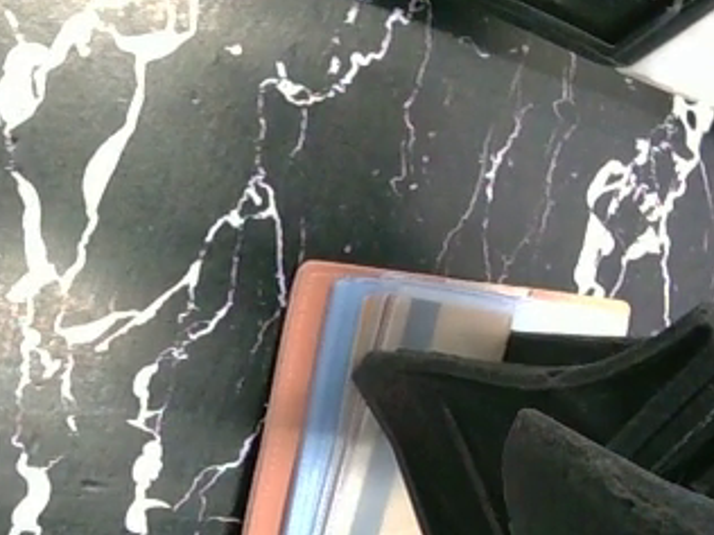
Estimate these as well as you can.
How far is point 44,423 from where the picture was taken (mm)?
223 mm.

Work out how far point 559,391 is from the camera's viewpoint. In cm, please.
20.7 cm.

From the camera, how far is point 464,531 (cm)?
23.6 cm.

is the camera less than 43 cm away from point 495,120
Yes.

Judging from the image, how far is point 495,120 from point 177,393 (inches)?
5.3 in.

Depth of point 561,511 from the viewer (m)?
0.122 m.

